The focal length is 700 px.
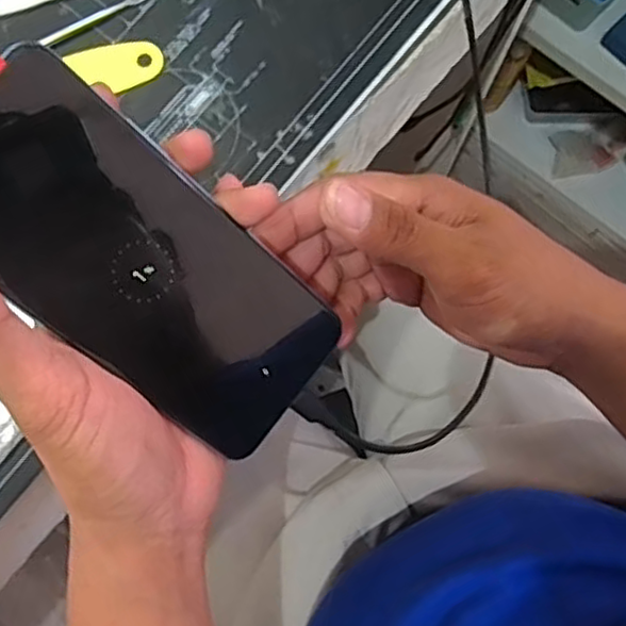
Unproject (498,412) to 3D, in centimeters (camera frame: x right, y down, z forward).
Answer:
(13.1, 7.1, 50.0)

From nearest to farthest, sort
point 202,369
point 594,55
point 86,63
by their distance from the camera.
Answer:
point 86,63, point 202,369, point 594,55

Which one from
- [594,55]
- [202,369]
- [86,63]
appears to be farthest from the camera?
[594,55]

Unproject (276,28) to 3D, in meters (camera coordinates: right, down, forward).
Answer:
(-0.021, -0.160, 0.394)

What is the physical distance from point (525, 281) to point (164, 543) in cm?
17.1

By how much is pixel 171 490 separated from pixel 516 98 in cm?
111.6

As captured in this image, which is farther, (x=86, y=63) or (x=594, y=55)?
(x=594, y=55)

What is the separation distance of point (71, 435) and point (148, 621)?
85 mm

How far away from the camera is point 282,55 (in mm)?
390

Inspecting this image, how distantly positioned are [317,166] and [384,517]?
0.232 meters

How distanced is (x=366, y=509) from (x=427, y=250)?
0.248 metres

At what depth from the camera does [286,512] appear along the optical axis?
50.5 centimetres

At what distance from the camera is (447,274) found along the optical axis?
27.1 cm

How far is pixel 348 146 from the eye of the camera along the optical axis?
1.405 feet

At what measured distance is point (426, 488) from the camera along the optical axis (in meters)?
0.461

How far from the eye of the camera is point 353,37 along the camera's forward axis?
0.392m

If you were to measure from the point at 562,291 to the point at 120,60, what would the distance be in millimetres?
266

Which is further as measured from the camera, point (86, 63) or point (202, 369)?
point (202, 369)

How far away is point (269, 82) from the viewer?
1.269 ft

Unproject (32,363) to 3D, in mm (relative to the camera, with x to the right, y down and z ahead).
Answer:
(-87, 16, 213)

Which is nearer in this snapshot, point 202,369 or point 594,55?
point 202,369

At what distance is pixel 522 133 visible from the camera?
1.210m

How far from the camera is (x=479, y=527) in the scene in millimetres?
366
